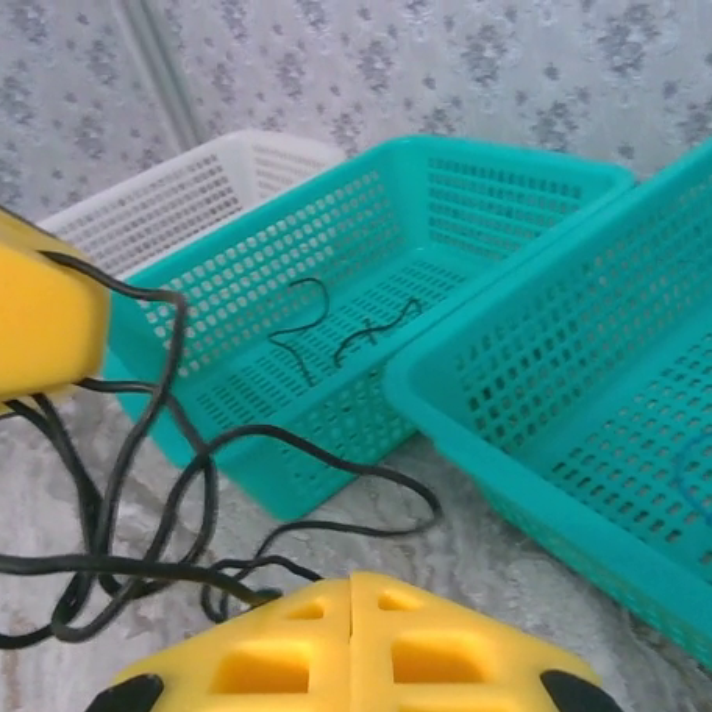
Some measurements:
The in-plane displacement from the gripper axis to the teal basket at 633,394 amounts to 7.3 inches to the right and 4.1 inches down.
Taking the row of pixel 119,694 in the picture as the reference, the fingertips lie above it.
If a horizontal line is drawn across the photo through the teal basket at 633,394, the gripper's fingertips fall below it.
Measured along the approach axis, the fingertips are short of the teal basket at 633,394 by 10.8 inches.
